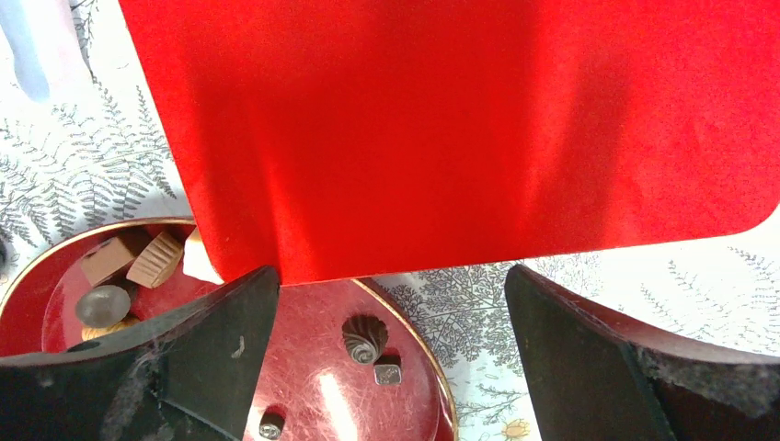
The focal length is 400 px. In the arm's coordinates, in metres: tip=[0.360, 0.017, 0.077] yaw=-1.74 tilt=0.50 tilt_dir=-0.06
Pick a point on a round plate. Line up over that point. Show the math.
Round plate: pixel (320, 390)
Going straight down, the gripper lands at: (392, 270)
Offset right in the picture ≈ -0.056 m
Offset up in the picture ≈ -0.132 m
Picture right, in the arm's axes = (cos(yaw), sin(yaw)) = (cos(-1.74), sin(-1.74)) = (-0.168, -0.986)
Picture up, in the arm's axes = (-sin(yaw), cos(yaw)) = (0.986, -0.168)
Move = offset right · picture right + offset up · picture up = -0.056 · (-0.168, -0.986) + (-0.132) · (0.986, -0.168) = (-0.121, 0.077) m
New position = tip + move = (0.360, 0.017) + (-0.121, 0.077) = (0.239, 0.094) m
Length of the move = √((-0.121)² + 0.077²) = 0.143 m
Already lined up (within 0.02 m)? 0.143 ≥ 0.02, so no
